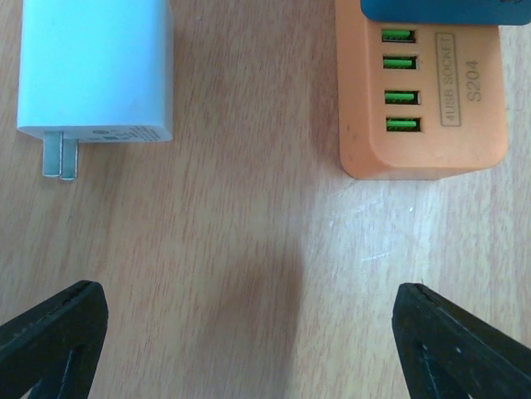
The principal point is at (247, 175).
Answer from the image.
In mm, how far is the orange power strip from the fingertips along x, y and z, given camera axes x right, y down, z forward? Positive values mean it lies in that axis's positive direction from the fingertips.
(58, -58, 24)
